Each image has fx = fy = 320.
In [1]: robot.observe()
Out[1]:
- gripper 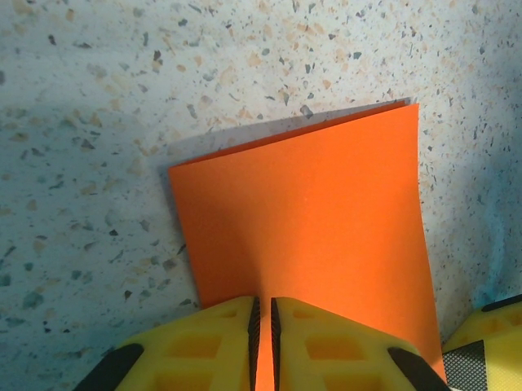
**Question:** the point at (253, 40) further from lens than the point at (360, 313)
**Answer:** Nope

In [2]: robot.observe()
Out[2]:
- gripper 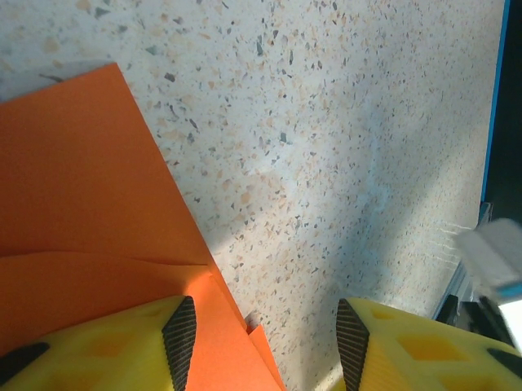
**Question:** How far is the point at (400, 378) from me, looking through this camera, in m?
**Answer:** 0.053 m

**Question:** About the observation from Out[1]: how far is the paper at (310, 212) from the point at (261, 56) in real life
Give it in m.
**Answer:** 0.048 m

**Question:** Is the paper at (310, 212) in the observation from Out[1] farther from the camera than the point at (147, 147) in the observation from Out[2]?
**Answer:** Yep

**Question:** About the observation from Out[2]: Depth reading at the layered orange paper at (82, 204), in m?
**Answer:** 0.070 m

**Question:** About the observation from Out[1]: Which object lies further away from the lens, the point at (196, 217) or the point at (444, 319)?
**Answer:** The point at (444, 319)

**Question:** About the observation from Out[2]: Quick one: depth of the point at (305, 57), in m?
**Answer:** 0.119 m

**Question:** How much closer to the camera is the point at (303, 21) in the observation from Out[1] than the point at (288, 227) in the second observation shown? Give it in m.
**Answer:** 0.038 m

